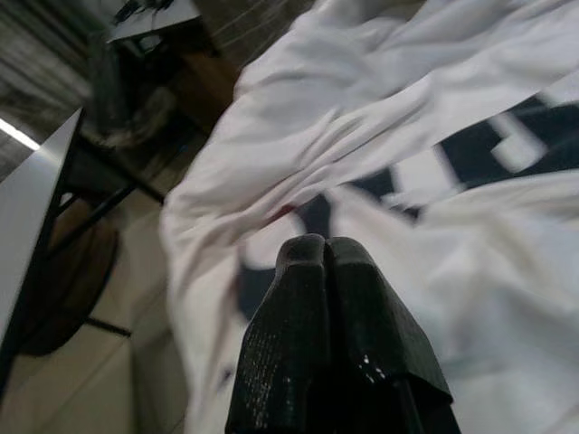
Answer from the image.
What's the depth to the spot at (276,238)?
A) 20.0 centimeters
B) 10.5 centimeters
A
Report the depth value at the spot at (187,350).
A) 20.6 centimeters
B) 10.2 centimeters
A
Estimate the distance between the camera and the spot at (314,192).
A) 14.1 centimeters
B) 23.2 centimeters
B
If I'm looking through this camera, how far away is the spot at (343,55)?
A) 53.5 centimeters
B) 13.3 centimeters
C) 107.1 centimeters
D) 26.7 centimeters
D
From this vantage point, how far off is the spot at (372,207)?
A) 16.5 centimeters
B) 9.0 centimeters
A
